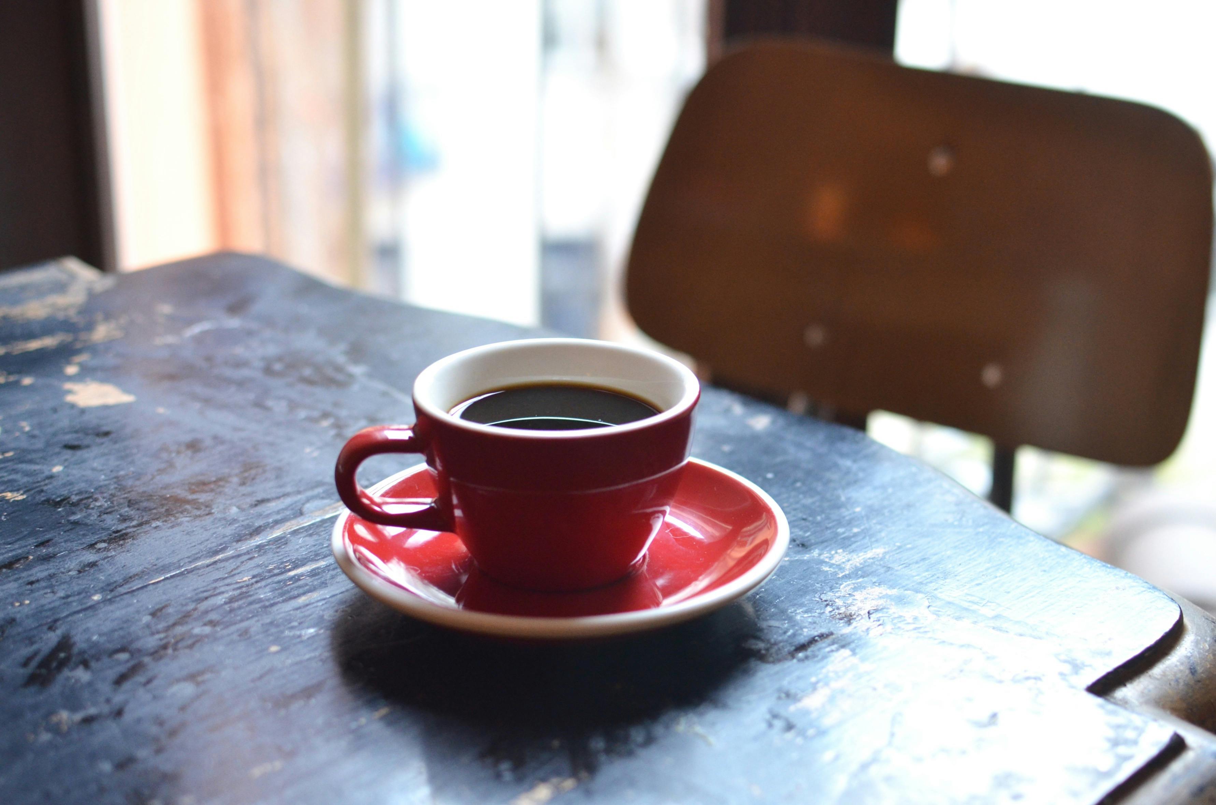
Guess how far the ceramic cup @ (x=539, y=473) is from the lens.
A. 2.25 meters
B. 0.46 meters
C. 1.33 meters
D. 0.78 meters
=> B. 0.46 meters
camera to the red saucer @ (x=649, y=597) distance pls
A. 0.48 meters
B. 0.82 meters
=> A. 0.48 meters
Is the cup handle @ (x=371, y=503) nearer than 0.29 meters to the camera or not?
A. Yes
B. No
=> B. No
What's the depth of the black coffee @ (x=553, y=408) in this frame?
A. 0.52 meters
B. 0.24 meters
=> A. 0.52 meters
